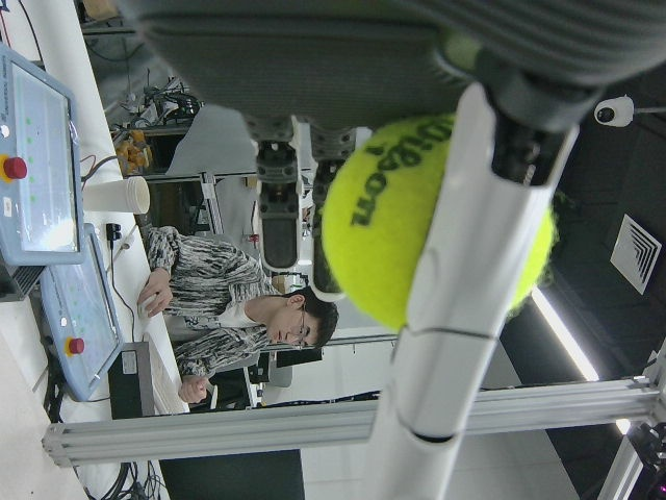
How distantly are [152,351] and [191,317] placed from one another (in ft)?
1.528

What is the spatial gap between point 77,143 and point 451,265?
887 mm

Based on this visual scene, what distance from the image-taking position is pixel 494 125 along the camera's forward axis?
0.081 metres

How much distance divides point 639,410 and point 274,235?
71.9 centimetres

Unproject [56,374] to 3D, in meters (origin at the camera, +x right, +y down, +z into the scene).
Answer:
(-0.500, 0.228, 0.865)

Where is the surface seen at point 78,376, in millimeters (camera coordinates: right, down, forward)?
(-465, 234, 873)

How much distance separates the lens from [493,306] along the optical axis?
9.4cm

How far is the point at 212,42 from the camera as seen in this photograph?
87 millimetres

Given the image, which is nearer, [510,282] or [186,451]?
[510,282]

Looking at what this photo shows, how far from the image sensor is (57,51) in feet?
3.156

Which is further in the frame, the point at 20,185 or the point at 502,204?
the point at 20,185

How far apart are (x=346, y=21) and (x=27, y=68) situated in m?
0.796

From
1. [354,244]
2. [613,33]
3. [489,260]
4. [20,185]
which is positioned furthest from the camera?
[20,185]

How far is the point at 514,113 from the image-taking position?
8.0 cm

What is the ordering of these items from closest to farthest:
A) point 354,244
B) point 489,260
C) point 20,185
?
point 489,260, point 354,244, point 20,185

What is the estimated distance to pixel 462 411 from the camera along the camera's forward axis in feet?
0.349

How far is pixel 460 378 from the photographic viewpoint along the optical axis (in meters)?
0.101

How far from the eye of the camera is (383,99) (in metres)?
0.102

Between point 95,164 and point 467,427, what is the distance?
0.927m

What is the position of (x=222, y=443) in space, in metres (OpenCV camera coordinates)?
(-0.158, 0.274, 0.676)

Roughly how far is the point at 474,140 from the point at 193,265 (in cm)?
170.3

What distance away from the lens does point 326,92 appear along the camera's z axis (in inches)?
3.93

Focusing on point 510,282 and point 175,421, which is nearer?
point 510,282
